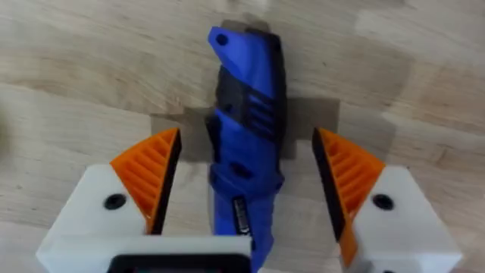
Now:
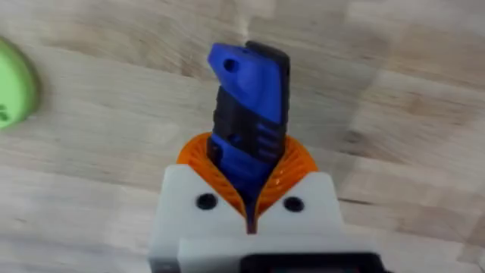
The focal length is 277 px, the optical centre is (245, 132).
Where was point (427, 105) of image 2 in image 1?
[458, 158]
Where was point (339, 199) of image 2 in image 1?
hidden
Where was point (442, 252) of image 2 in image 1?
out of view
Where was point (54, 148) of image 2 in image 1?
[16, 197]
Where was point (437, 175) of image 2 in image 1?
[465, 235]
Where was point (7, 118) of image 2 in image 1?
out of view
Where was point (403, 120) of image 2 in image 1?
[428, 175]
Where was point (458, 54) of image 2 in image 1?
out of view
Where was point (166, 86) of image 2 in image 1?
[148, 131]
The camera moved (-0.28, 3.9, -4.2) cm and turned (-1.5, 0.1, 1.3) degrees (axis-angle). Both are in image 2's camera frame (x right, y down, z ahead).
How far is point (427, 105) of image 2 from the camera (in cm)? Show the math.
Same point in image 1: (458, 158)
Lens distortion: small
Corrected for the turn = (458, 158) rotated by (1.5, -0.1, -1.3) degrees = (457, 146)
Disparity in y = 146 - 105 = 41 px
Pixels from centre = 146 - 132 = 14 px
Depth = (focal length · move down - pixels from centre · move ahead) / disparity = (277 · 3.9 - 14 · (-4.2)) / 41 = (1080.3 - (-58.8)) / 41 = 1139.1 / 41 = 27.8 cm
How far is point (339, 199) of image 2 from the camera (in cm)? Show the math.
Same point in image 1: hidden, so can't triangulate
Estimated depth ≈ 32.0 cm
